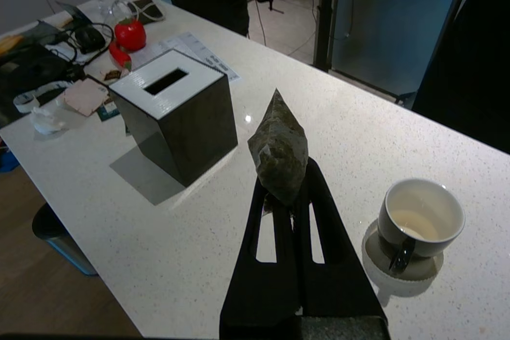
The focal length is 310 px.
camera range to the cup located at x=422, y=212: 0.400 m
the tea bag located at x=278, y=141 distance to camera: 0.095 m
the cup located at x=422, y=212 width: 0.099 m
